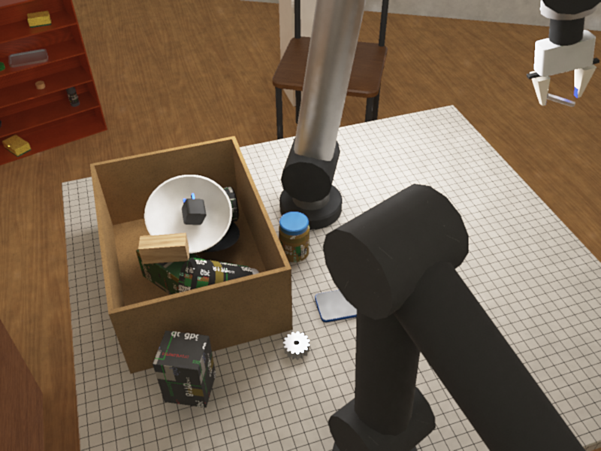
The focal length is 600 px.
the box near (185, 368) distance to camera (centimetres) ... 93.5
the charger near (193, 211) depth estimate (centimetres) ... 115.0
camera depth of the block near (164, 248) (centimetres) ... 107.3
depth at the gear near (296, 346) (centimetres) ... 107.7
